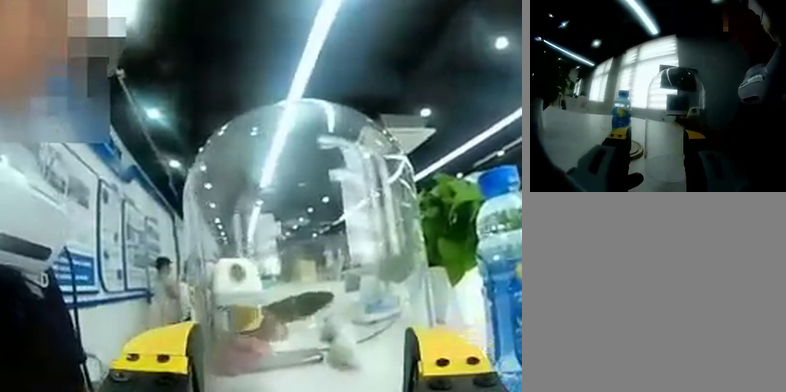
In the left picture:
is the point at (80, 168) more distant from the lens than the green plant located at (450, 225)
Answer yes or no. yes
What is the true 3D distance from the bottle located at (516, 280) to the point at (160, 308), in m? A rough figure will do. I get 4.75m.
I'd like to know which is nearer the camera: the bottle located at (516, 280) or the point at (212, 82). That's the bottle located at (516, 280).
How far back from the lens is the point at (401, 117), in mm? Its depth is about 3661mm.
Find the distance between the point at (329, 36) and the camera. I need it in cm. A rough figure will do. 262cm from the camera.
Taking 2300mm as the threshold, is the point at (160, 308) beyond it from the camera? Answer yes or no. yes
